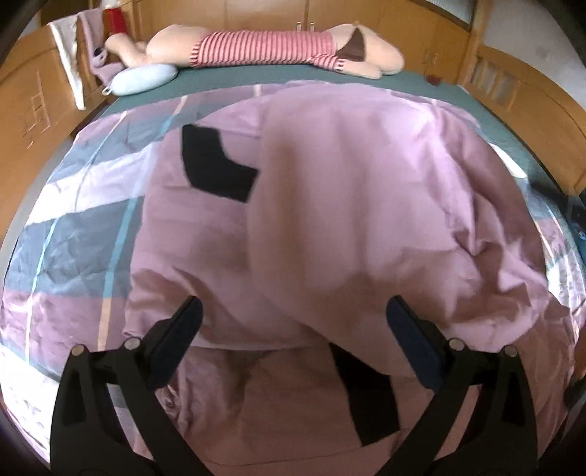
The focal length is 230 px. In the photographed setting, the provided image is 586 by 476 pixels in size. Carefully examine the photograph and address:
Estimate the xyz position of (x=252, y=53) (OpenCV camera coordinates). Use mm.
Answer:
(-154, -676, 637)

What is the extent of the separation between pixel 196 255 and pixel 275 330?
8.1 centimetres

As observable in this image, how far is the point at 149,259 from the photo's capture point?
6.42 inches

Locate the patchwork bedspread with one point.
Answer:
[73,227]

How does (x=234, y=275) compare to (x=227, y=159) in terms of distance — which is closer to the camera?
(x=234, y=275)

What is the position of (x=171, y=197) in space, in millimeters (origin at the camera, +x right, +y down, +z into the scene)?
(-105, -31, 173)

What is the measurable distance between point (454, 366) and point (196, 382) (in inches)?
5.70

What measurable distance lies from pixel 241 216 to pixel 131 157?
13.69 inches

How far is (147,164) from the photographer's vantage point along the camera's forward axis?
0.320 metres

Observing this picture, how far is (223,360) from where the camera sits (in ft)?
0.432

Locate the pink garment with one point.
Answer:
(348, 205)

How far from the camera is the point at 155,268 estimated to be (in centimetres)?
16.0

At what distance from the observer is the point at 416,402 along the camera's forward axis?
0.125 meters

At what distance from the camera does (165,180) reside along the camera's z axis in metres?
0.181

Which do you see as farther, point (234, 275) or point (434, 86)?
point (434, 86)

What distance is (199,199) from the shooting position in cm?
17.5

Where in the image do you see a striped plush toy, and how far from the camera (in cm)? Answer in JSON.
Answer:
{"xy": [278, 47], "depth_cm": 63.4}

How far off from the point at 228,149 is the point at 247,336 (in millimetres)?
162

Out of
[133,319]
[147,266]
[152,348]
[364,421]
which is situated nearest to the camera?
[152,348]

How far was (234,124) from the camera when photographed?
0.212m

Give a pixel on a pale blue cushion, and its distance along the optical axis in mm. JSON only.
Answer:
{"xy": [143, 78], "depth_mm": 525}
